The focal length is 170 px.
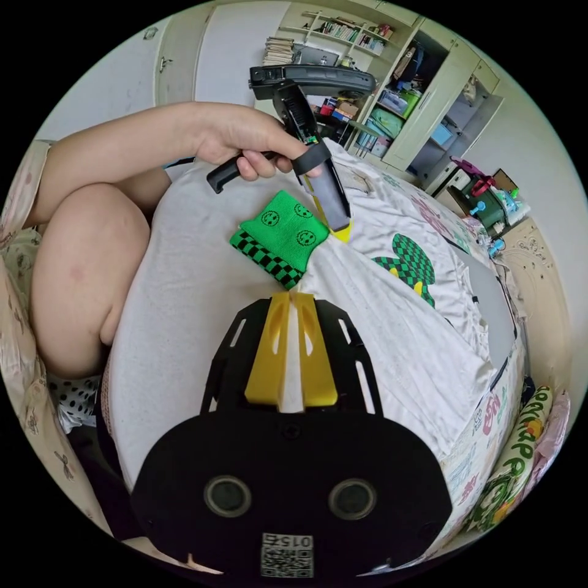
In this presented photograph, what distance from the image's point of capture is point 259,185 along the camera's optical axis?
34.7 cm

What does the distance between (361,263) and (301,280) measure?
130 millimetres

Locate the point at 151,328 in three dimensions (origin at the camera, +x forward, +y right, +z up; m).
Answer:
(0.192, -0.202, -0.039)

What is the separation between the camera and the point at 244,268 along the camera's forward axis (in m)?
0.262

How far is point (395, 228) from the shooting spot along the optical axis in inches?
17.86

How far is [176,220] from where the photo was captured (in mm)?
262

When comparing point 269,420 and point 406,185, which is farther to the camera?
point 406,185

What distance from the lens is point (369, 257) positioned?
0.359m

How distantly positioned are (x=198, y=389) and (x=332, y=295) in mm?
235

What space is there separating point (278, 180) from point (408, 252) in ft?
1.320

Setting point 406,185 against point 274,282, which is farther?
point 406,185

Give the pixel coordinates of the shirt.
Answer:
[392, 343]

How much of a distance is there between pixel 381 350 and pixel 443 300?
0.318m

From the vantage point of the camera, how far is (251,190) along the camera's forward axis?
0.335m

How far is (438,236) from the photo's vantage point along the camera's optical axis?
55.8cm

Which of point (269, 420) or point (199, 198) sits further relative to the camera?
point (199, 198)

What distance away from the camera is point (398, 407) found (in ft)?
0.734

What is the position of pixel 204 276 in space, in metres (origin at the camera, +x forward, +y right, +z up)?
(0.240, -0.137, 0.037)
